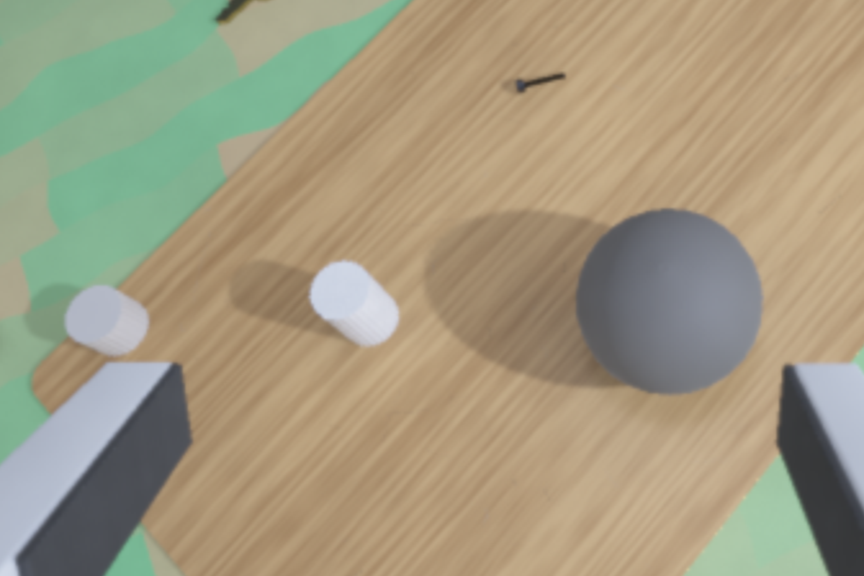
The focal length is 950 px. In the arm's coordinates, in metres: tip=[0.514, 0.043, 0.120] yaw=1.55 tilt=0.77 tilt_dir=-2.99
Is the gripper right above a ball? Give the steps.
Ball: pixel (669, 302)
Spot straight below the gripper: (613, 532)
Gap right in the picture ≈ 0.023 m
Gap up in the picture ≈ 0.055 m
Picture right, in the arm's axes = (cos(yaw), sin(yaw)) = (cos(1.55), sin(1.55)) = (0.021, 1.000)
Picture up, in the arm's axes = (-sin(yaw), cos(yaw)) = (-1.000, 0.021)
Move = gap right * picture right + gap up * picture up = 0.023 * (0.021, 1.000) + 0.055 * (-1.000, 0.021) = (-0.055, 0.024) m
New position = tip + move = (0.514, 0.043) + (-0.055, 0.024) = (0.459, 0.067) m
Distance to move = sqrt((-0.055)^2 + 0.024^2) = 0.060 m
Lined up (within 0.02 m)? 0.060 >= 0.02, so no
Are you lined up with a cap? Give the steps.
Cap: pixel (353, 304)
Spot straight below the gripper: (613, 532)
Gap right in the picture ≈ -0.079 m
Gap up in the picture ≈ 0.068 m
Picture right, in the arm's axes = (cos(yaw), sin(yaw)) = (cos(1.55), sin(1.55)) = (0.021, 1.000)
Picture up, in the arm's axes = (-sin(yaw), cos(yaw)) = (-1.000, 0.021)
Move = gap right * picture right + gap up * picture up = -0.079 * (0.021, 1.000) + 0.068 * (-1.000, 0.021) = (-0.070, -0.078) m
New position = tip + move = (0.514, 0.043) + (-0.070, -0.078) = (0.444, -0.035) m
Distance to move = sqrt((-0.070)^2 + (-0.078)^2) = 0.105 m
Lined up (within 0.02 m)? 0.105 >= 0.02, so no
